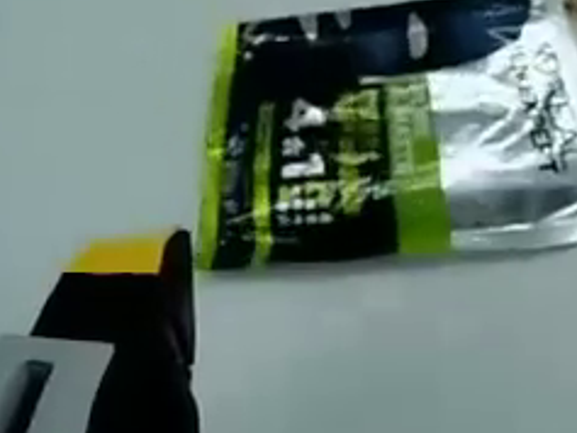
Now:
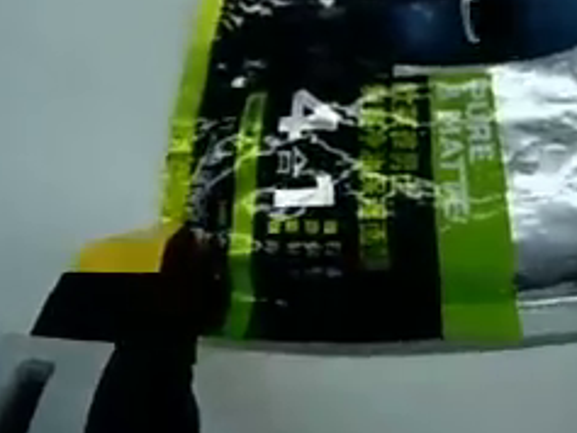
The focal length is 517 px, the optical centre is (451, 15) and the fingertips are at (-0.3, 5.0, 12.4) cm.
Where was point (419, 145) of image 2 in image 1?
[378, 131]
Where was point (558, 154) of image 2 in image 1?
[476, 131]
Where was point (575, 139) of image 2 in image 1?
[488, 120]
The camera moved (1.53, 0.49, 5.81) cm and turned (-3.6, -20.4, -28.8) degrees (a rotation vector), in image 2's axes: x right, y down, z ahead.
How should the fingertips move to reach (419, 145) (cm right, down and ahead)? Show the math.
In image 1: (378, 131)
Lens distortion: too large to triangulate
Estimated depth ≈ 13.2 cm
Right of the camera = (x − centre x) × depth ÷ focal length = (419 − 451) × 13.2 ÷ 517 = -0.8 cm
Down from the camera = (y − centre y) × depth ÷ focal length = (145 − 15) × 13.2 ÷ 517 = 3.3 cm
From the fingertips = (right, down, depth) − fingertips = (-0.8, 3.3, 13.2) − (-0.3, 5.0, 12.4) = (-0.5, -1.7, 0.8) cm
Between the fingers? maybe
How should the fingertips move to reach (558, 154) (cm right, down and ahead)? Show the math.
In image 1: (476, 131)
Lens distortion: too large to triangulate
Estimated depth ≈ 13.2 cm
Right of the camera ≈ 2.9 cm
Down from the camera ≈ 3.7 cm
From the fingertips = (right, down, depth) − fingertips = (2.9, 3.7, 13.2) − (-0.3, 5.0, 12.4) = (3.2, -1.3, 0.8) cm
Between the fingers? maybe
